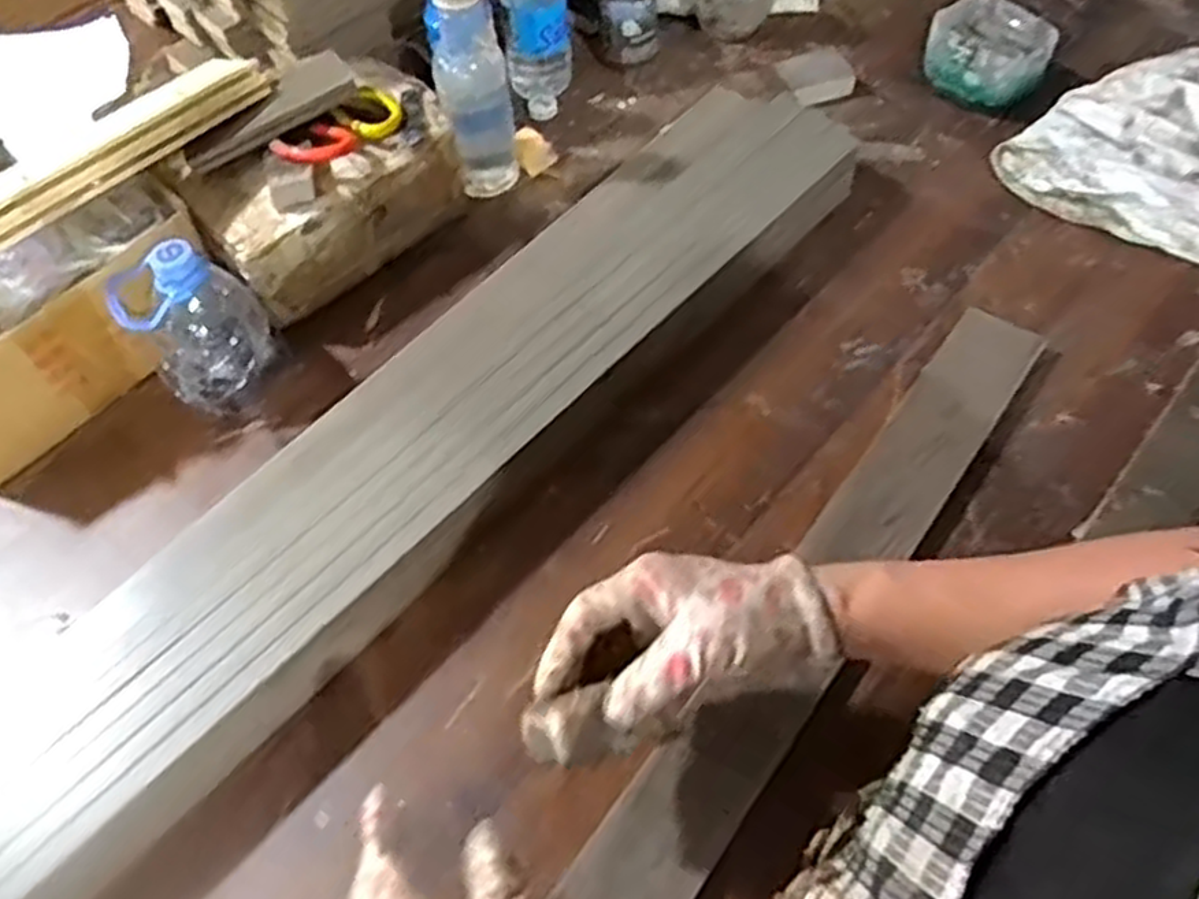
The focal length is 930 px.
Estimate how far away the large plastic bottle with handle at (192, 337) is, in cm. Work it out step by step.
Endpoints: (143, 257), (257, 399)
Real span ≈ 14.2 cm
Span in the image = √((257 − 143)² + (399 − 257)²) = 182 px
Distance from the camera = focal length × real span / span in the image = 930 × 14.2 / 182 = 72.6 cm
